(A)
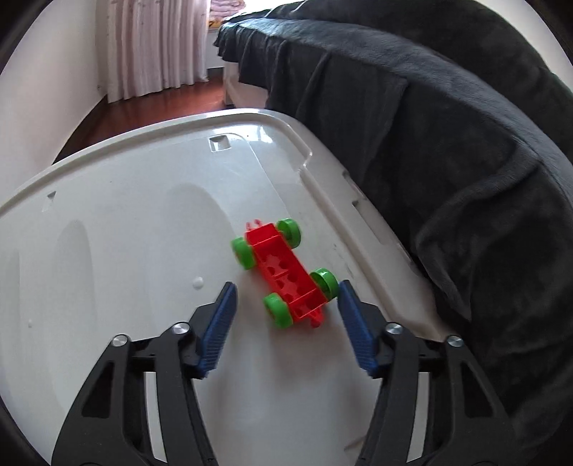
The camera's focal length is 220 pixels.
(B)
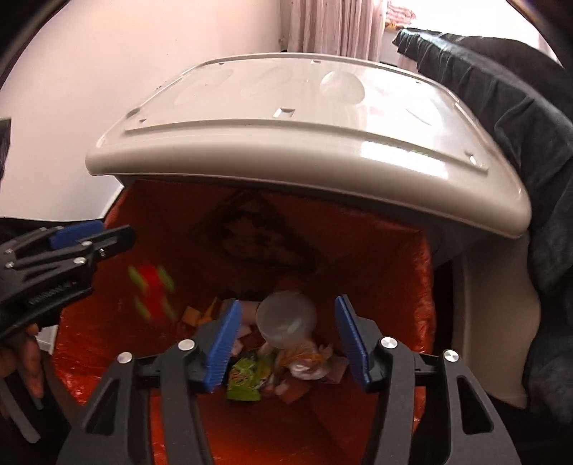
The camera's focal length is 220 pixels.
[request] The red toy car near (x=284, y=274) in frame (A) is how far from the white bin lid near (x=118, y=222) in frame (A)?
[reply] roughly 14.1cm
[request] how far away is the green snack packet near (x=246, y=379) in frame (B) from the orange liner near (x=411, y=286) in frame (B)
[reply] About 30.0cm, straight-line.
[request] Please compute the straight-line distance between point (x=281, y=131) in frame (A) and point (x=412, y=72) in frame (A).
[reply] Best guess: 16.2cm.
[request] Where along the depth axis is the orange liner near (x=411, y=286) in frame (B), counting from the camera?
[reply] The orange liner near (x=411, y=286) in frame (B) sits about 16.8cm away.
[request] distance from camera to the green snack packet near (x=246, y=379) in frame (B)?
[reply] The camera is 31.8cm from the green snack packet near (x=246, y=379) in frame (B).
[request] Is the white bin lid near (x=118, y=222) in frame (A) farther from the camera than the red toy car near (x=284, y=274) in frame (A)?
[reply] Yes.
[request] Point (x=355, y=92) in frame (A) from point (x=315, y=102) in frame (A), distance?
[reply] Close to 7.4cm.
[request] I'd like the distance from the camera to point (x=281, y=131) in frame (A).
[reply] That's 24.0cm.
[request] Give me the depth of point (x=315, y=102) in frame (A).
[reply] Roughly 23.3cm from the viewpoint.
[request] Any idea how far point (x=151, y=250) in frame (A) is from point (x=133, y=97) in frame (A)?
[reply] Approximately 182.5cm.
